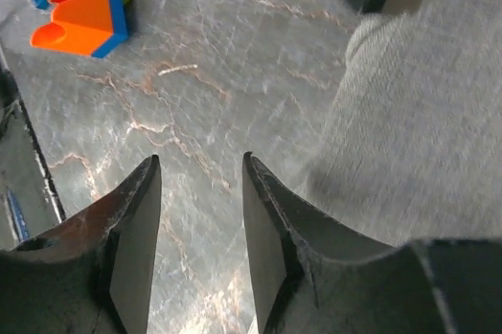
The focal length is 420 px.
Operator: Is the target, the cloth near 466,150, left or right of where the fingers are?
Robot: Right for the cloth near 466,150.
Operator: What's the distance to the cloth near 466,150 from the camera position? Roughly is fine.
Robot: The cloth near 466,150 sits about 13 cm away.
